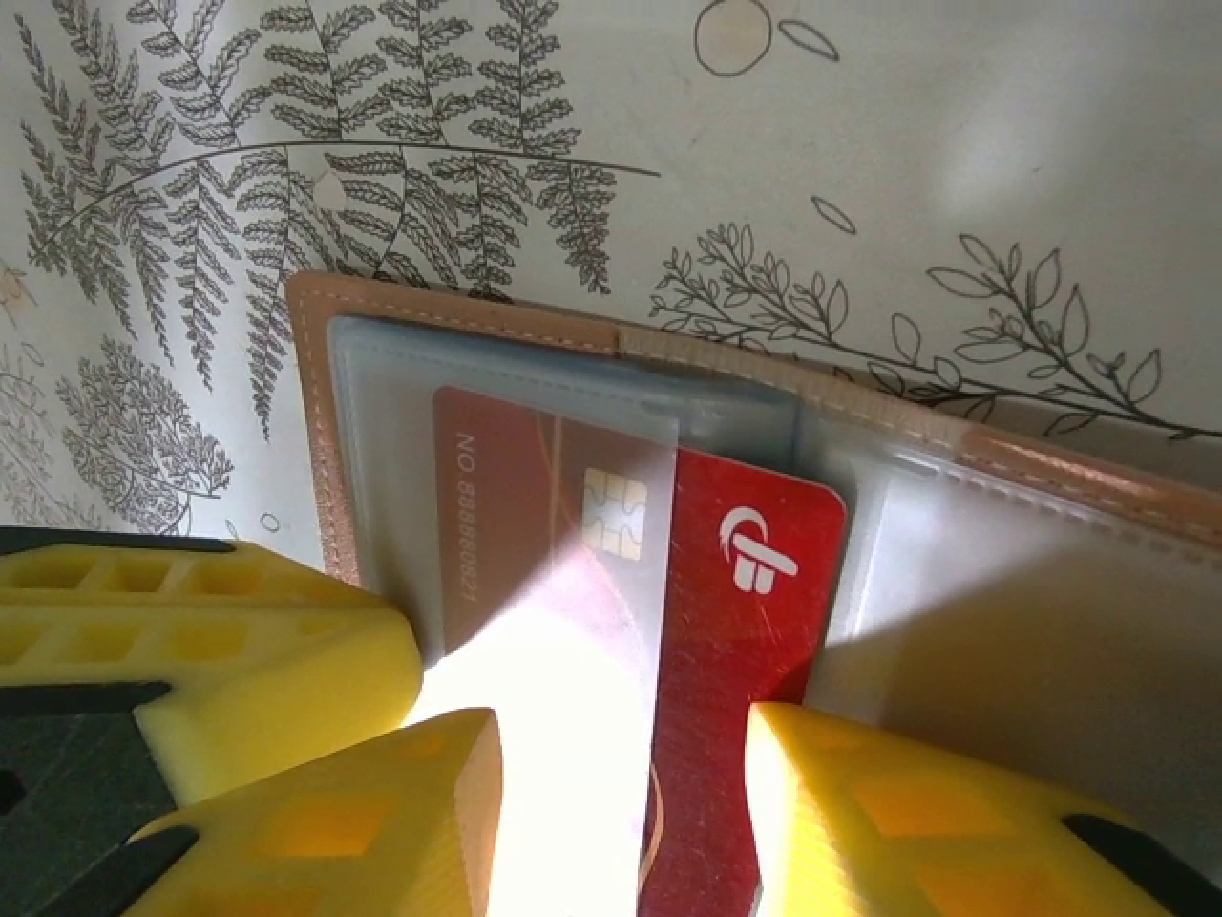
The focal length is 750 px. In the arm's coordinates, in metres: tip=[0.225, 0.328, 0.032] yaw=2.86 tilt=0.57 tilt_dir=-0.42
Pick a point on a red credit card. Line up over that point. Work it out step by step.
Red credit card: at (757, 535)
Where the gripper would land: (655, 708)
Offset right in the picture ≈ 0.014 m
Offset up in the picture ≈ 0.029 m
Picture right, in the arm's axes = (cos(yaw), sin(yaw)) = (cos(2.86), sin(2.86)) = (-0.961, 0.278)
Picture up, in the arm's axes = (-sin(yaw), cos(yaw)) = (-0.278, -0.961)
Move = offset right × picture right + offset up × picture up = 0.014 × (-0.961, 0.278) + 0.029 × (-0.278, -0.961) = (-0.022, -0.024) m
New position = tip + move = (0.225, 0.328) + (-0.022, -0.024) = (0.203, 0.304) m
Length of the move = √((-0.022)² + (-0.024)²) = 0.033 m
Lined up before moving (within 0.02 m)? 0.033 ≥ 0.02, so no
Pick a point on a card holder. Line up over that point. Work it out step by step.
Card holder: at (1028, 621)
Where the gripper would land: (655, 708)
Offset right in the picture ≈ 0.041 m
Offset up in the picture ≈ 0.024 m
Picture right, in the arm's axes = (cos(yaw), sin(yaw)) = (cos(2.86), sin(2.86)) = (-0.961, 0.278)
Picture up, in the arm's axes = (-sin(yaw), cos(yaw)) = (-0.278, -0.961)
Move = offset right × picture right + offset up × picture up = 0.041 × (-0.961, 0.278) + 0.024 × (-0.278, -0.961) = (-0.046, -0.012) m
New position = tip + move = (0.225, 0.328) + (-0.046, -0.012) = (0.179, 0.316) m
Length of the move = √((-0.046)² + (-0.012)²) = 0.048 m
Lined up before moving (within 0.02 m)? 0.048 ≥ 0.02, so no
